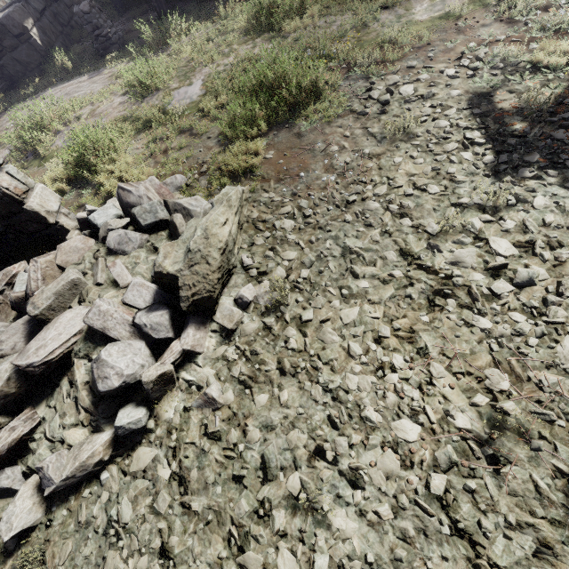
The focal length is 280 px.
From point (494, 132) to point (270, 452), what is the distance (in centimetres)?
487

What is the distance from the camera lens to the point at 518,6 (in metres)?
4.84

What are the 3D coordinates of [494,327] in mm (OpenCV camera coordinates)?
(2054, 421, 2779)

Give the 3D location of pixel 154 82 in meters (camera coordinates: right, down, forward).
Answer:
(-3.13, -4.85, 6.83)

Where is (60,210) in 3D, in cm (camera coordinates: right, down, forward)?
(-381, -126, 485)

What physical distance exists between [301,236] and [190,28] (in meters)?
8.42

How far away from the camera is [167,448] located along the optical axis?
3.09 m

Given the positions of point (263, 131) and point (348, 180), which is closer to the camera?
point (348, 180)

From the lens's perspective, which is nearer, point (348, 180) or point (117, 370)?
point (117, 370)

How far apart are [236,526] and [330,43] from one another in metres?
7.79

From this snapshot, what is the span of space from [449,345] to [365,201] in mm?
2094

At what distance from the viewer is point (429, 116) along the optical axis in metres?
4.31

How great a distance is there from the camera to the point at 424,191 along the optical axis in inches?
146

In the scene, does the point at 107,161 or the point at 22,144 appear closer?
the point at 107,161

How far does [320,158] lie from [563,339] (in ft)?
12.1

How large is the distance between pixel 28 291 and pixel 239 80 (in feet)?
18.4

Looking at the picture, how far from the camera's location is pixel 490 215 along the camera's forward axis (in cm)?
331

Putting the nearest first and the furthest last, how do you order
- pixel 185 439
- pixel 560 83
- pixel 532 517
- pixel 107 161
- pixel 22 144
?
pixel 532 517
pixel 185 439
pixel 560 83
pixel 107 161
pixel 22 144

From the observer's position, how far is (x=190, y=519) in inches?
108

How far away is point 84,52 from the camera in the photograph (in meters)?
10.3

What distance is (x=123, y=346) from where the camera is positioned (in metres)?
3.19

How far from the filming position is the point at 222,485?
9.17ft

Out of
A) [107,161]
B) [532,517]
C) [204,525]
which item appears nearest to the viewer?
[532,517]
